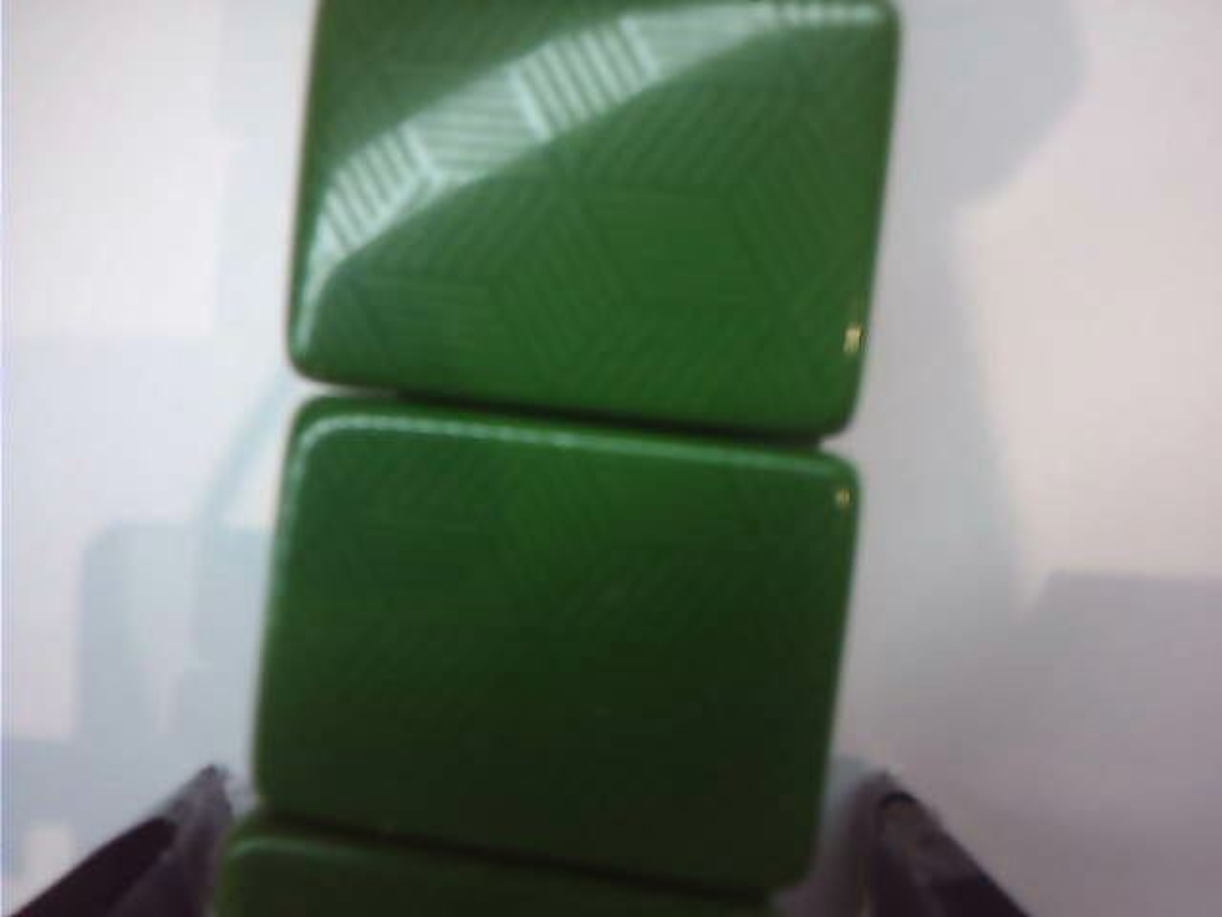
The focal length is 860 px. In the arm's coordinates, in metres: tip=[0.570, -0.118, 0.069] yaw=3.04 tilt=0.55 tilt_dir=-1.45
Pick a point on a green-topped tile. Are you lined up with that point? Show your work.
Green-topped tile: at (596, 209)
Spot straight below the gripper: (568, 767)
Offset right in the picture ≈ 0.010 m
Offset up in the picture ≈ 0.055 m
Picture right, in the arm's axes = (cos(yaw), sin(yaw)) = (cos(3.04), sin(3.04)) = (-0.995, 0.101)
Picture up, in the arm's axes = (-sin(yaw), cos(yaw)) = (-0.101, -0.995)
Move = offset right × picture right + offset up × picture up = 0.010 × (-0.995, 0.101) + 0.055 × (-0.101, -0.995) = (-0.016, -0.054) m
New position = tip + move = (0.570, -0.118) + (-0.016, -0.054) = (0.554, -0.172) m
Distance to move = √((-0.016)² + (-0.054)²) = 0.056 m
Lined up (within 0.02 m)? 0.056 ≥ 0.02, so no
